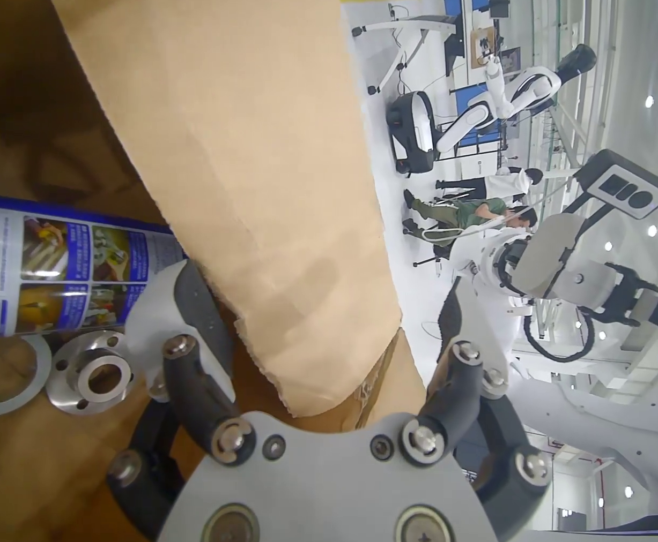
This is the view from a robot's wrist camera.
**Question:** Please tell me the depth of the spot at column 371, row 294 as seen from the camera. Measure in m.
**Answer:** 0.175 metres.

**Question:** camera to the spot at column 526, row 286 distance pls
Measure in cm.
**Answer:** 17.2 centimetres.

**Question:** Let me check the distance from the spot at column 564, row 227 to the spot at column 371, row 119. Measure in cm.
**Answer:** 225.4 centimetres.

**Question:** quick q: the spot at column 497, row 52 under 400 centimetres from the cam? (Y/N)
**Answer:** Y.

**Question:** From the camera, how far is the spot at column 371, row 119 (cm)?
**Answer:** 205.0 centimetres.

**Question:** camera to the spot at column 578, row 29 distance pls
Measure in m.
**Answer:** 3.602 metres.

